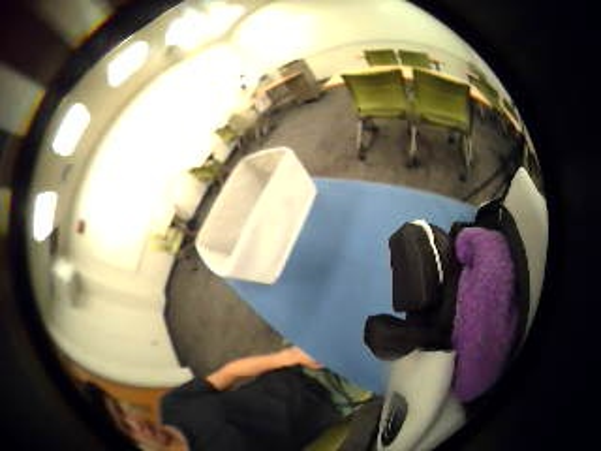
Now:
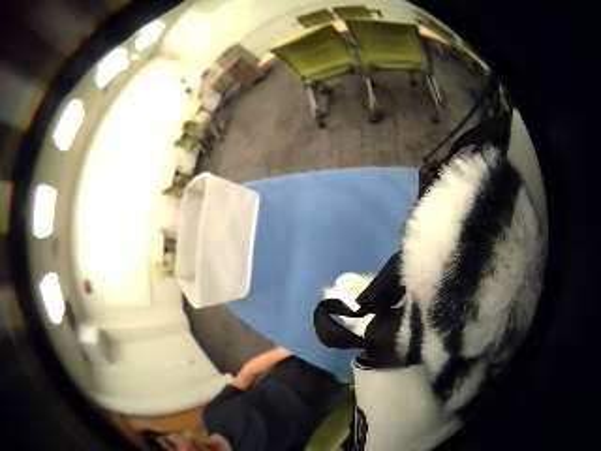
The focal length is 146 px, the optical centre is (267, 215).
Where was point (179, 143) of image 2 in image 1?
[219, 132]
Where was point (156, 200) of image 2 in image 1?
[181, 176]
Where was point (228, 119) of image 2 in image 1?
[272, 126]
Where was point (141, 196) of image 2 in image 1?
[167, 167]
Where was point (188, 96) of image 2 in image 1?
[242, 92]
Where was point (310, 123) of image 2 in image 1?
[351, 153]
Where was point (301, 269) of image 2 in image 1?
[349, 262]
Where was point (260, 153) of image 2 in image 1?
hidden
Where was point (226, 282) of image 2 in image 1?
[261, 260]
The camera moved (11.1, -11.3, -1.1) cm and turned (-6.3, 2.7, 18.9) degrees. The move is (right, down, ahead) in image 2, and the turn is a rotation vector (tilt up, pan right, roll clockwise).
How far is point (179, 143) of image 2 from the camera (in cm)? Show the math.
Match in image 1: (219, 132)
Lens distortion: too large to triangulate
Depth by eye ≈ 228.4 cm
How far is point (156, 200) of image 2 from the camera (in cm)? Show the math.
Match in image 1: (181, 176)
Lens distortion: too large to triangulate
Depth by eye ≈ 214.9 cm
